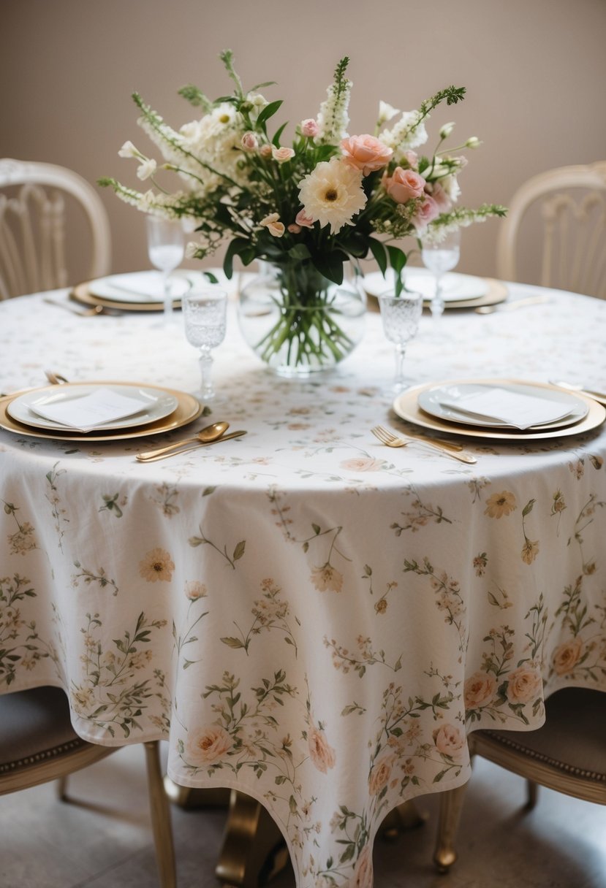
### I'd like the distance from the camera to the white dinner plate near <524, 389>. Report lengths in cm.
Roughly 227 centimetres

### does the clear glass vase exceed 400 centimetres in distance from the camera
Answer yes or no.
No

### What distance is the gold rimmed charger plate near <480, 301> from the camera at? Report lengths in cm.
Roughly 293 centimetres

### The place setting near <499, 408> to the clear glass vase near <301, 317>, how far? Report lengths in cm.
Roughly 41 centimetres

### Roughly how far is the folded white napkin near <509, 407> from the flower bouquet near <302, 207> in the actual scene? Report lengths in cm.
Roughly 46 centimetres

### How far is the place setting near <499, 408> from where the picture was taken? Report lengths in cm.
Roughly 216 centimetres

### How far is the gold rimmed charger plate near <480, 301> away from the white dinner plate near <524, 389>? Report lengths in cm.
Roughly 70 centimetres

